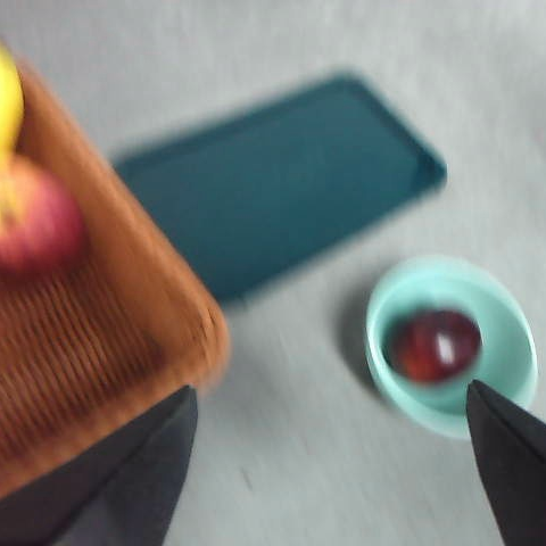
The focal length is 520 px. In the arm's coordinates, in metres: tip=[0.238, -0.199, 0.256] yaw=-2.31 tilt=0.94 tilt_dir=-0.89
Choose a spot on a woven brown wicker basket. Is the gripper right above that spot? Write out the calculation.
Woven brown wicker basket: pixel (73, 352)
Spot straight below the gripper: (262, 525)
Gap right in the picture ~ -0.128 m
Gap up in the picture ~ 0.096 m
Picture right, in the arm's axes = (cos(yaw), sin(yaw)) = (cos(-2.31), sin(-2.31)) = (-0.674, -0.739)
Picture up, in the arm's axes = (-sin(yaw), cos(yaw)) = (0.739, -0.674)
Move = gap right * picture right + gap up * picture up = -0.128 * (-0.674, -0.739) + 0.096 * (0.739, -0.674) = (0.157, 0.030) m
Target = tip + move = (0.238, -0.199) + (0.157, 0.030) = (0.395, -0.169) m
Length of the move = sqrt(0.157**2 + 0.030**2) = 0.160 m
Lined up (within 0.02 m)? 0.160 >= 0.02, so no
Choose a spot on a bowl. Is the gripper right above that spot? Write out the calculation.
Bowl: pixel (432, 281)
Spot straight below the gripper: (262, 525)
Gap right in the picture ~ 0.113 m
Gap up in the picture ~ 0.164 m
Picture right, in the arm's axes = (cos(yaw), sin(yaw)) = (cos(-2.31), sin(-2.31)) = (-0.674, -0.739)
Picture up, in the arm's axes = (-sin(yaw), cos(yaw)) = (0.739, -0.674)
Move = gap right * picture right + gap up * picture up = 0.113 * (-0.674, -0.739) + 0.164 * (0.739, -0.674) = (0.045, -0.194) m
Target = tip + move = (0.238, -0.199) + (0.045, -0.194) = (0.283, -0.393) m
Length of the move = sqrt(0.045**2 + (-0.194)**2) = 0.199 m
Lined up (within 0.02 m)? 0.199 >= 0.02, so no
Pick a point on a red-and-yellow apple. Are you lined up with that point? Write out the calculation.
Red-and-yellow apple: pixel (23, 221)
Spot straight below the gripper: (262, 525)
Gap right in the picture ~ -0.153 m
Gap up in the picture ~ 0.145 m
Picture right, in the arm's axes = (cos(yaw), sin(yaw)) = (cos(-2.31), sin(-2.31)) = (-0.674, -0.739)
Picture up, in the arm's axes = (-sin(yaw), cos(yaw)) = (0.739, -0.674)
Move = gap right * picture right + gap up * picture up = -0.153 * (-0.674, -0.739) + 0.145 * (0.739, -0.674) = (0.210, 0.015) m
Target = tip + move = (0.238, -0.199) + (0.210, 0.015) = (0.448, -0.184) m
Length of the move = sqrt(0.210**2 + 0.015**2) = 0.211 m
Lined up (within 0.02 m)? 0.211 >= 0.02, so no
